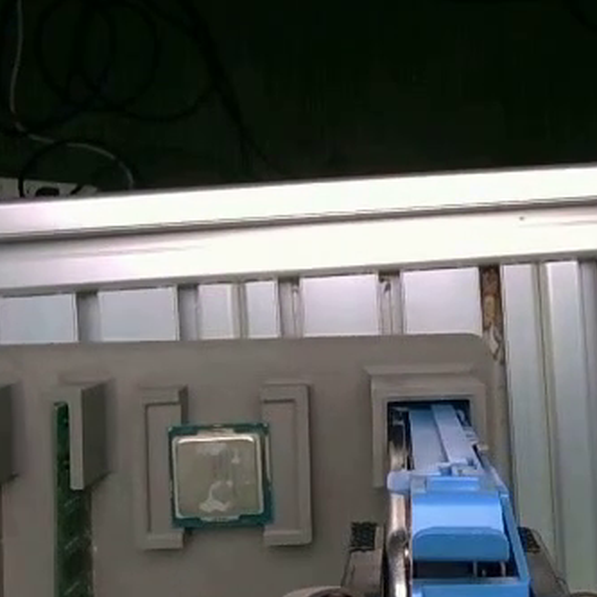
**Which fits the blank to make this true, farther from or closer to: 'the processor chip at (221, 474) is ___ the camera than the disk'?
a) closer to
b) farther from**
b

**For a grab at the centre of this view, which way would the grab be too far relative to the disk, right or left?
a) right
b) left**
b

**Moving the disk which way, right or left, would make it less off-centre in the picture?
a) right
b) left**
b

